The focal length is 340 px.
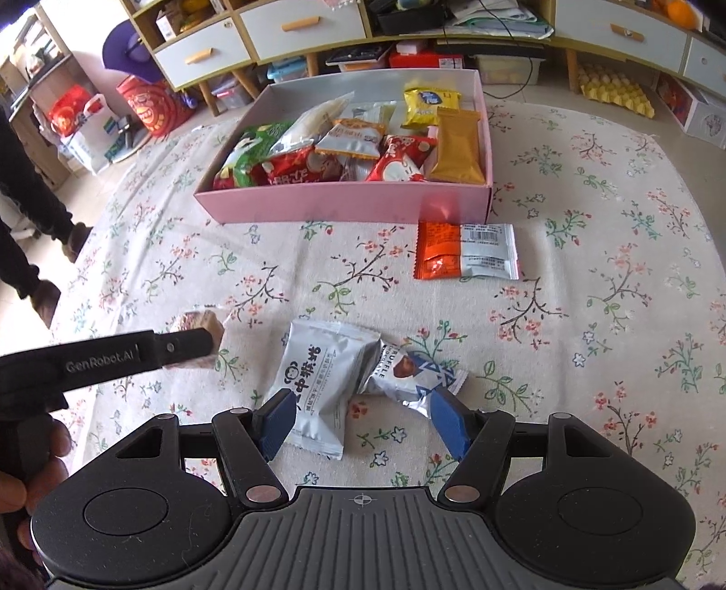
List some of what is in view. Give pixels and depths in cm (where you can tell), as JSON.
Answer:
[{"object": "cake", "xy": [199, 320]}, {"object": "orange-and-silver packet", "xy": [464, 250], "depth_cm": 22.6}, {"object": "pink box", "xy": [340, 202], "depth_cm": 24.8}, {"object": "grey-white packet", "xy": [327, 371], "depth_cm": 20.3}, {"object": "silver truffle packet", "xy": [413, 371], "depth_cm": 19.3}]

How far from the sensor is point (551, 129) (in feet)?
0.91

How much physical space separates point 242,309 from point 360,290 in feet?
0.31

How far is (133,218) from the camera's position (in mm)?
358

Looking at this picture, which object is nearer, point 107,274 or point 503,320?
point 503,320

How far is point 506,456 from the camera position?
0.229 ft

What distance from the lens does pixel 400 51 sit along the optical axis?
0.80 m

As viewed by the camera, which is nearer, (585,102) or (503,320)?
(503,320)

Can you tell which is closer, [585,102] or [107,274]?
[107,274]

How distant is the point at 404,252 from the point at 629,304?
17.6 centimetres

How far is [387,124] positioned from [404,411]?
10.15 inches

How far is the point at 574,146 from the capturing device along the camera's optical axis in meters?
0.26

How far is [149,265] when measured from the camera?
12.04 inches

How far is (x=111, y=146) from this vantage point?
1.21m

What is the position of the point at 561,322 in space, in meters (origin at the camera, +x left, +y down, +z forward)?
(-0.131, 0.006, 0.199)

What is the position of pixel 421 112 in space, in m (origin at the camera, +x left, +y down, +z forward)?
(-0.055, -0.191, 0.280)

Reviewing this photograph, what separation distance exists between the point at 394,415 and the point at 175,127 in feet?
5.05

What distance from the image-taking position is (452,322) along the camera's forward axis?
216 mm
